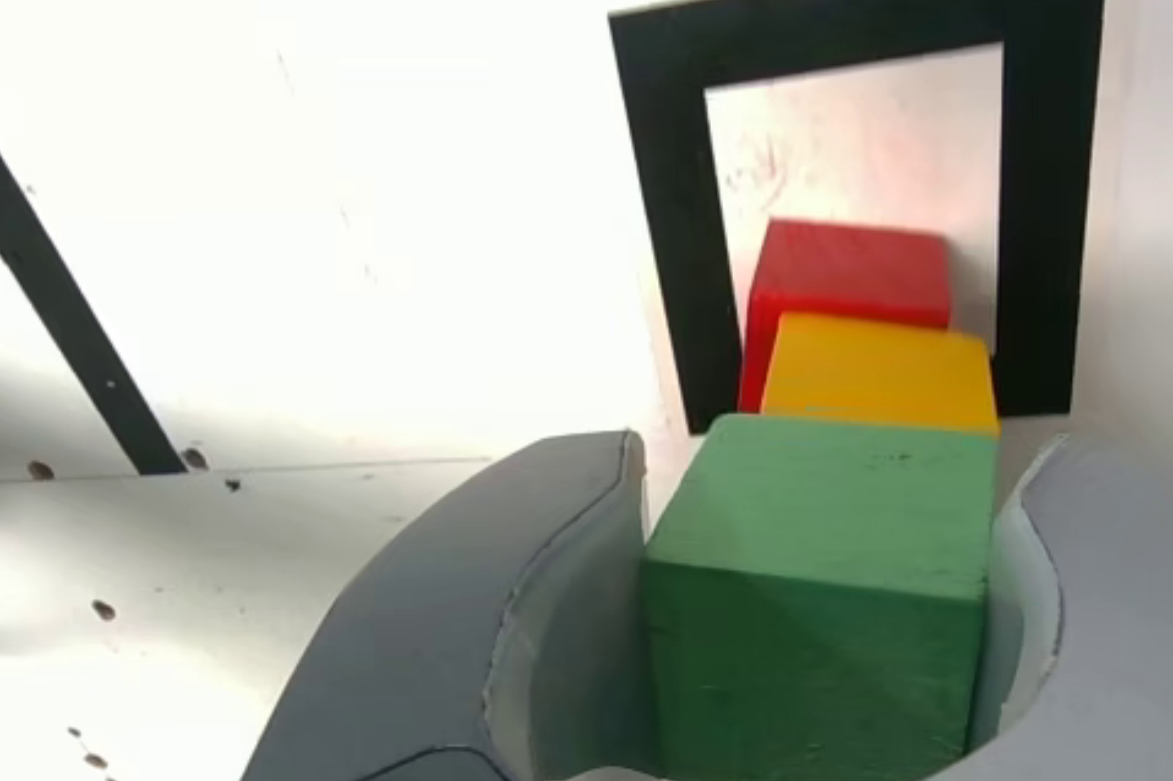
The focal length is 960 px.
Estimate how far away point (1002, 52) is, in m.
0.192
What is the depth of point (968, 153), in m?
0.205
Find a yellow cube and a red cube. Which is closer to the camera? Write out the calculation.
Yellow cube: at (848, 370), depth ≈ 17.5 cm
Red cube: at (875, 272), depth ≈ 20.1 cm
Depths: 17.5 < 20.1
Closer to the camera: yellow cube
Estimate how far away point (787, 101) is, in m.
0.206
